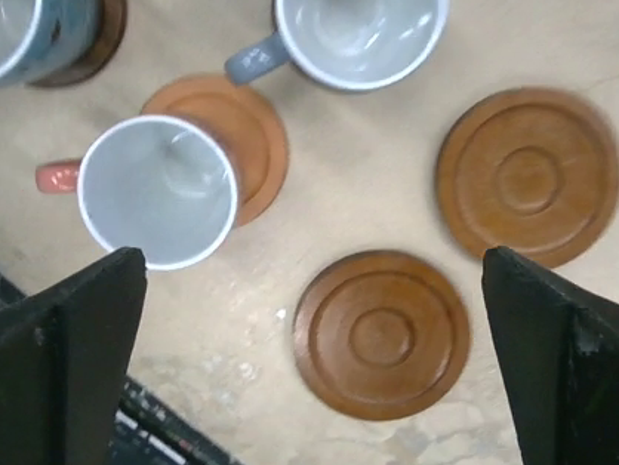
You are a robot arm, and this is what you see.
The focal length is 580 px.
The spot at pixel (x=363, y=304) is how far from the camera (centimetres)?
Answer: 35.4 cm
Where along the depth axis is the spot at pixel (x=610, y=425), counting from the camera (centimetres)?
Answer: 8.7 cm
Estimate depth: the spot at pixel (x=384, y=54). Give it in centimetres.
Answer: 28.6 cm
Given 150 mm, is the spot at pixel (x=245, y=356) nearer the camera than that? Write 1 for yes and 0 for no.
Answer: 0
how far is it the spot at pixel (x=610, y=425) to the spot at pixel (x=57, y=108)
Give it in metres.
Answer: 0.326 m
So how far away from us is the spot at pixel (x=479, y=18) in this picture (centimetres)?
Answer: 31.9 cm
